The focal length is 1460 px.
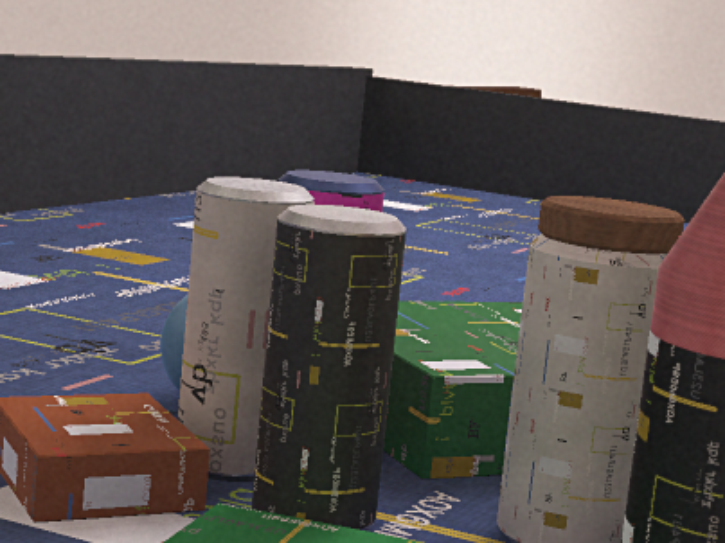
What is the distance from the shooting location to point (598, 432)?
0.59 metres

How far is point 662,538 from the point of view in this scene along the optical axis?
45.6 cm

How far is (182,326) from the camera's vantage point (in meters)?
0.77

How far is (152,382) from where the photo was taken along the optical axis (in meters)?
0.83

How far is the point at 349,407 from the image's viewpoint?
0.59 meters

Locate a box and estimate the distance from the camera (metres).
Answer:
[96,457], 0.606 metres

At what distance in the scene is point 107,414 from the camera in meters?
0.66

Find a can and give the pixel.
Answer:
[328,364]

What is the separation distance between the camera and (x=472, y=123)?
6.434 feet

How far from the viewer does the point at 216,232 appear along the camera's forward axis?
65.3 centimetres
